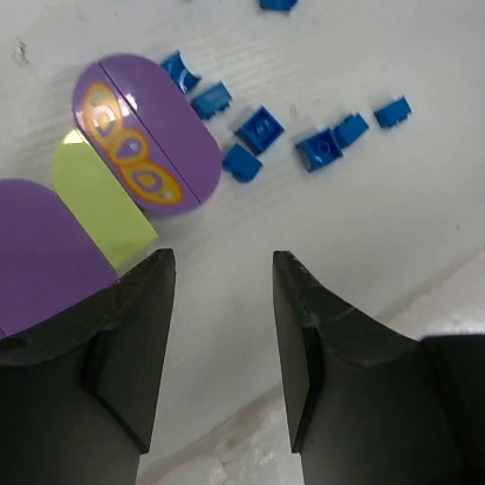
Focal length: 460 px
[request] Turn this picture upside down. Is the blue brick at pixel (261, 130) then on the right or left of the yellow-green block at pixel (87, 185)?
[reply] left
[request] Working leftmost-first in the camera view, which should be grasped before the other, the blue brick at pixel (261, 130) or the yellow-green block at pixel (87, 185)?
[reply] the yellow-green block
